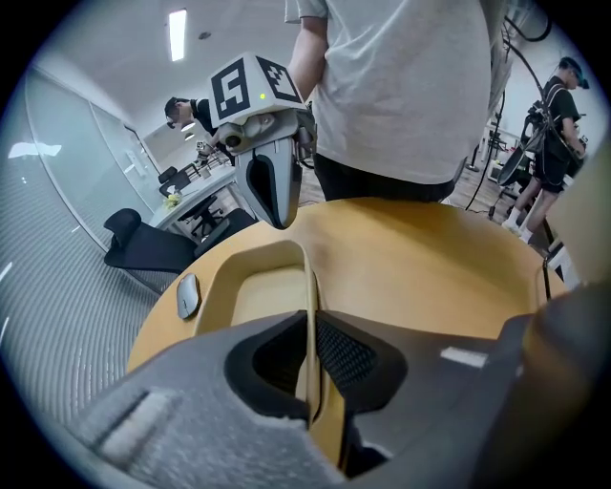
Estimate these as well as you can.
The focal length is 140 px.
[request] Locate a beige rectangular plastic container with one point. Not visible? Then just say "unknown".
[reply] (257, 291)
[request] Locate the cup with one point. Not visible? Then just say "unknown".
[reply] unknown
[request] Find the distance between point (407, 155) and the camera. Answer in m.
[reply] 0.202
